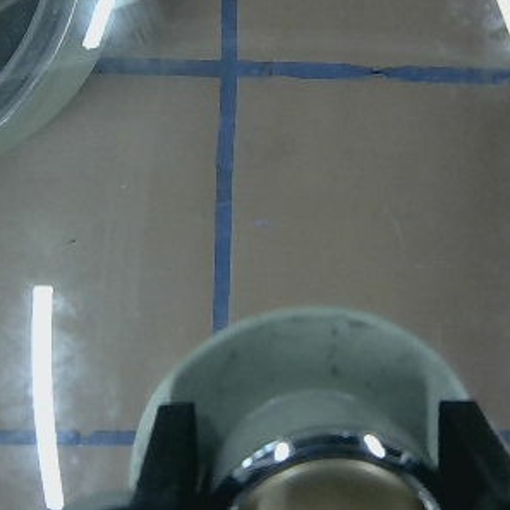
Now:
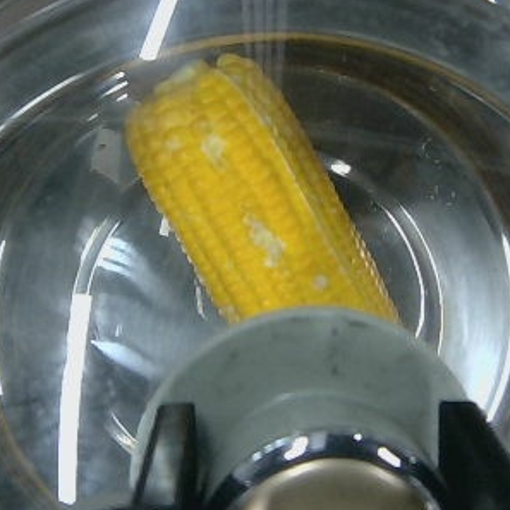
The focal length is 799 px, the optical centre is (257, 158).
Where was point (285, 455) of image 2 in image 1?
moved
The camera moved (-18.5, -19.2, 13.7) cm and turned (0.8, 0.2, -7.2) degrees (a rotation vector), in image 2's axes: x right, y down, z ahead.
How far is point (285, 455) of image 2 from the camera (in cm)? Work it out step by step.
Match in image 1: it moved, so can't triangulate
Depth by eye ≈ 12.8 cm
